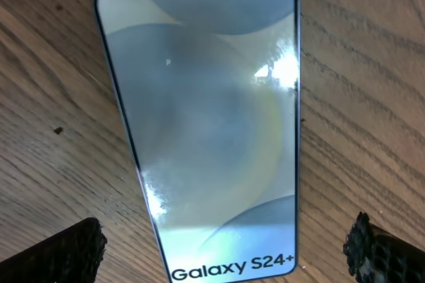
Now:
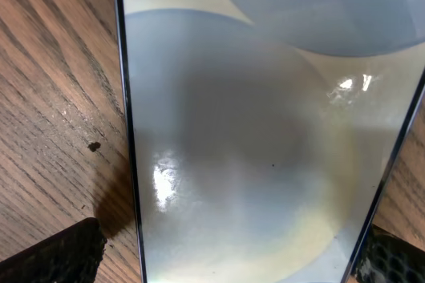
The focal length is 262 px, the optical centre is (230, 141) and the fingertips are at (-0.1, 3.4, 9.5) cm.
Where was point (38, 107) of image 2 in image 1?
[11, 108]
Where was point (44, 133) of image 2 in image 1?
[19, 127]
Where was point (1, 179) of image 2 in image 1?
out of view
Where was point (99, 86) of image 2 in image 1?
[54, 86]
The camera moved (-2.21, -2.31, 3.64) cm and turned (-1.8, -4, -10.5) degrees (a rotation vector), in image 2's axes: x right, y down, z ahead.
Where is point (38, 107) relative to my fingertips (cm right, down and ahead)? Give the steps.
Match in image 1: (11, 108)
Lens distortion: small
Without the rotation = (11, 108) rotated by (1.8, 4, 10.5) degrees = (49, 66)
Disparity in y = 66 − 107 = -41 px
Pixels from centre = 66 − 141 = -75 px
Depth = (focal length × move down − pixels from centre × move ahead) ÷ disparity = (262 × (-2.31) − (-75) × 3.64) ÷ (-41) = (-605.22 − (-273)) ÷ (-41) = -332.22 ÷ (-41) = 8.1 cm
Right of the camera = (x − centre x) × depth ÷ focal length = (38 − 230) × 8.1 ÷ 262 = -5.9 cm
Down from the camera = (y − centre y) × depth ÷ focal length = (107 − 141) × 8.1 ÷ 262 = -1.1 cm
From the fingertips = (right, down, depth) − fingertips = (-5.9, -1.1, 8.1) − (-0.1, 3.4, 9.5) = (-5.8, -4.5, -1.4) cm
Between the fingers? no
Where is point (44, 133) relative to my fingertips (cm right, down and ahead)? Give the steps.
Match in image 1: (19, 127)
Lens distortion: small
Without the rotation = (19, 127) rotated by (1.8, 4, 10.5) degrees = (53, 85)
Disparity in y = 85 − 133 = -48 px
Pixels from centre = 85 − 141 = -56 px
Depth = (focal length × move down − pixels from centre × move ahead) ÷ disparity = (262 × (-2.31) − (-56) × 3.64) ÷ (-48) = (-605.22 − (-203.84)) ÷ (-48) = -401.38 ÷ (-48) = 8.4 cm
Right of the camera = (x − centre x) × depth ÷ focal length = (44 − 230) × 8.4 ÷ 262 = -6.0 cm
Down from the camera = (y − centre y) × depth ÷ focal length = (133 − 141) × 8.4 ÷ 262 = -0.3 cm
From the fingertips = (right, down, depth) − fingertips = (-6.0, -0.3, 8.4) − (-0.1, 3.4, 9.5) = (-5.9, -3.7, -1.1) cm
Between the fingers? no
